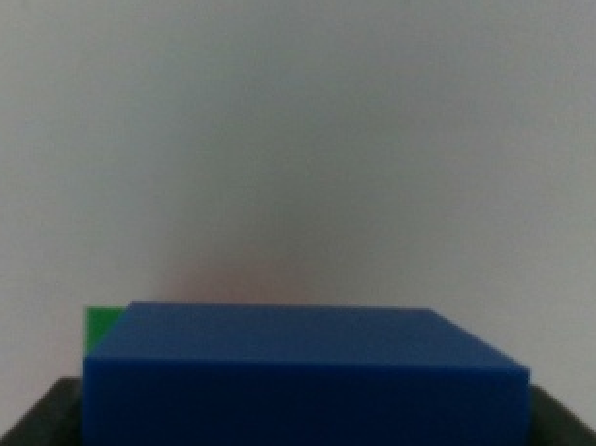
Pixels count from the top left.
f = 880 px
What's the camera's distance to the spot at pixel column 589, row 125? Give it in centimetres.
Roughly 27.2 cm.
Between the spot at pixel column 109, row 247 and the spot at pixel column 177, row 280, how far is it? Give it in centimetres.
Roughly 2.2 cm.
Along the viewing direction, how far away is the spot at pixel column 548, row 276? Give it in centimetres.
Roughly 26.3 cm.
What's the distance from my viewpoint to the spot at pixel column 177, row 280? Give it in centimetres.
Roughly 24.9 cm.
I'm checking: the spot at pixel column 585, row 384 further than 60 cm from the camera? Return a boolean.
False
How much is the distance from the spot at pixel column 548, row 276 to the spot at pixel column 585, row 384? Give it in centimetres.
Roughly 3.2 cm.
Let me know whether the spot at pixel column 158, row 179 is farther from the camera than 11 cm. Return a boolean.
True
